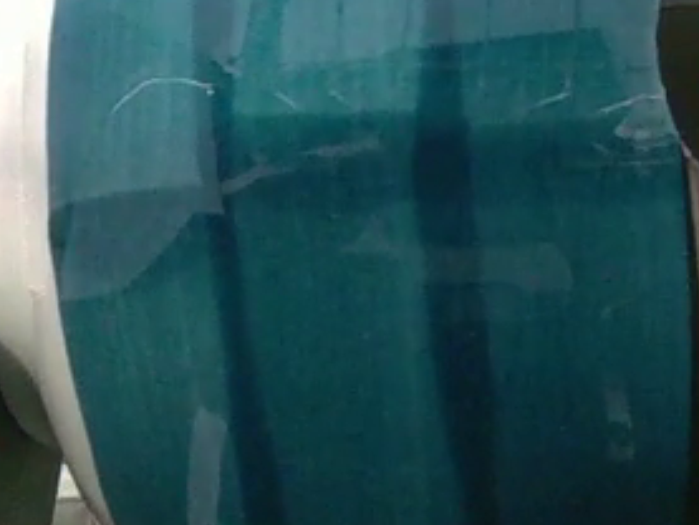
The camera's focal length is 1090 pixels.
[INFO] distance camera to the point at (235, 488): 9.0 cm
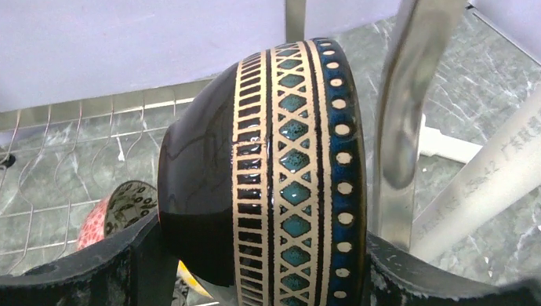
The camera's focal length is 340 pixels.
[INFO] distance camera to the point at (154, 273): 10.5 cm
